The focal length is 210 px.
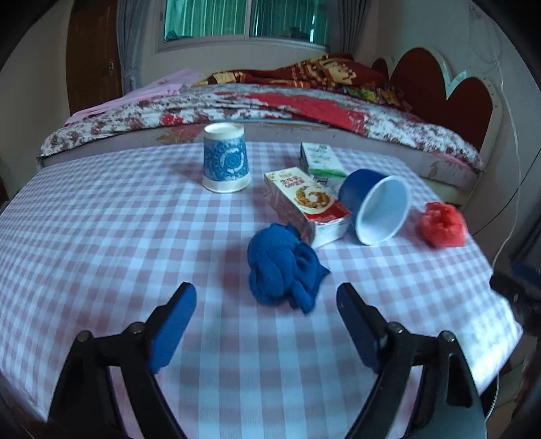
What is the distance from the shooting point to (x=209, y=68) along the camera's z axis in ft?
4.32

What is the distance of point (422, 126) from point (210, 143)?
75.8cm

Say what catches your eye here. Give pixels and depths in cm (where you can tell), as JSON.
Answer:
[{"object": "window", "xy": [243, 17]}, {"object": "food carton", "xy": [304, 202], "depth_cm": 21.6}, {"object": "upside-down patterned cup", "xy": [225, 156], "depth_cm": 24.6}, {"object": "crumpled blue cloth", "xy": [284, 266], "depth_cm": 14.3}, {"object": "green-white carton", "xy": [320, 160], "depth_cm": 28.5}, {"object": "crumpled red bag", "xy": [443, 224]}]

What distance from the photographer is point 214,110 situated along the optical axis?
43.4 cm

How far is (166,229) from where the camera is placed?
0.22 meters

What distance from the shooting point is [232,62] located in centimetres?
131.0

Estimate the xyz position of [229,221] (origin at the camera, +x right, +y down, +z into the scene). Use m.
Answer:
(-0.040, -0.011, 0.236)

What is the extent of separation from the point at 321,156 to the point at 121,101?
865 millimetres

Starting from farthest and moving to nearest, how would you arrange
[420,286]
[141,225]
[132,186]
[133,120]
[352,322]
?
1. [133,120]
2. [132,186]
3. [141,225]
4. [420,286]
5. [352,322]

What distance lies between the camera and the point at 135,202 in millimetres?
252

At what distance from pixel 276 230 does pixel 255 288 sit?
5.0 cm

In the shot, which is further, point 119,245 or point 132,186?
point 132,186

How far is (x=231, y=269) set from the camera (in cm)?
18.7

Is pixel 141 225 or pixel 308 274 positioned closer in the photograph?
pixel 308 274

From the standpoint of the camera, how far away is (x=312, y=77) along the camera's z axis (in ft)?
3.50

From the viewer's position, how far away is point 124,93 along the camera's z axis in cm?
119.3

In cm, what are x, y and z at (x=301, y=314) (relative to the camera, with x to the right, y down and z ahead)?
(3.0, 6.8, 15.7)

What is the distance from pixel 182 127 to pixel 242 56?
148.9cm
